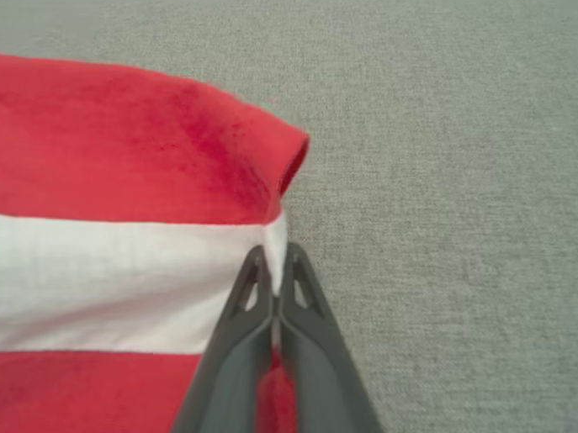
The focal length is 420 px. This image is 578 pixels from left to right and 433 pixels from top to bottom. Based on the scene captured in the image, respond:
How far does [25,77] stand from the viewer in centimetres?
12.9

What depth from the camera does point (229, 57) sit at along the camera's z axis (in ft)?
0.73

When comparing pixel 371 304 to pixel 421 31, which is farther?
pixel 421 31

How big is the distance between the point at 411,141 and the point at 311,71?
2.65 inches

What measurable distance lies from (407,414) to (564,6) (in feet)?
0.92

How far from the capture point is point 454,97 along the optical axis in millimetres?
197

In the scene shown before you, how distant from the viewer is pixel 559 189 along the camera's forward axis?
16.1 cm

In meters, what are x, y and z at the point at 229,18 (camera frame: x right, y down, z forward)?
(-0.037, -0.123, 0.257)

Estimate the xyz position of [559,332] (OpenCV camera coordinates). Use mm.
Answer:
(80, 35, 127)

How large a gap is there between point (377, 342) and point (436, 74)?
0.15 m

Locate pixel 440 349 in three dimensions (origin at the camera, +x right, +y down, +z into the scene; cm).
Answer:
(4.4, 3.9, 12.3)

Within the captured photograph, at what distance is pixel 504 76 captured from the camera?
0.21 metres

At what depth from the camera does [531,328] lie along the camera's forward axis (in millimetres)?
127

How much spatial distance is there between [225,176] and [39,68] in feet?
0.23

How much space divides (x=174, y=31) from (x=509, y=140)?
18.9 cm

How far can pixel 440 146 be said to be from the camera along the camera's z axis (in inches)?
6.91

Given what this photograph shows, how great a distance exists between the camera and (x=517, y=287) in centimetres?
13.6

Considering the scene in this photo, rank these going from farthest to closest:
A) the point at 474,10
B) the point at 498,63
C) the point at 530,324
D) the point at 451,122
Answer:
1. the point at 474,10
2. the point at 498,63
3. the point at 451,122
4. the point at 530,324

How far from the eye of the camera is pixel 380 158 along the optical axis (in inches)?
6.74

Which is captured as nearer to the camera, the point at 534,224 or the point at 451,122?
the point at 534,224

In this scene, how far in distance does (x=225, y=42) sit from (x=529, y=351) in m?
0.20

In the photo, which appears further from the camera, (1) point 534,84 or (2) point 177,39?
(2) point 177,39

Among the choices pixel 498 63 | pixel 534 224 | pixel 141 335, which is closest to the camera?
pixel 141 335
